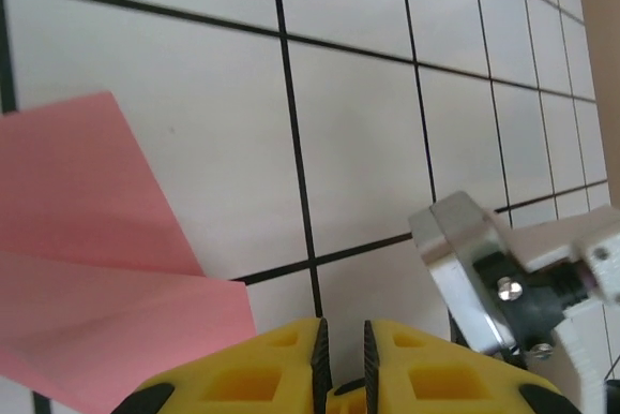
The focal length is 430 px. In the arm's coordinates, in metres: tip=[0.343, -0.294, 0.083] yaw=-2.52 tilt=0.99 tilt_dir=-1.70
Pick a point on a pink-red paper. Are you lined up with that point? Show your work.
Pink-red paper: pixel (108, 299)
Going straight down, the gripper lands at: (192, 313)
Offset right in the picture ≈ -0.027 m
Offset up in the picture ≈ 0.006 m
Picture right, in the arm's axes = (cos(yaw), sin(yaw)) = (cos(-2.52), sin(-2.52)) = (-0.813, -0.582)
Picture up, in the arm's axes = (-sin(yaw), cos(yaw)) = (0.582, -0.813)
Move = offset right × picture right + offset up × picture up = -0.027 × (-0.813, -0.582) + 0.006 × (0.582, -0.813) = (0.025, 0.011) m
New position = tip + move = (0.343, -0.294) + (0.025, 0.011) = (0.368, -0.283) m
Distance to move = √(0.025² + 0.011²) = 0.027 m
Lined up (within 0.02 m)? 0.027 ≥ 0.02, so no
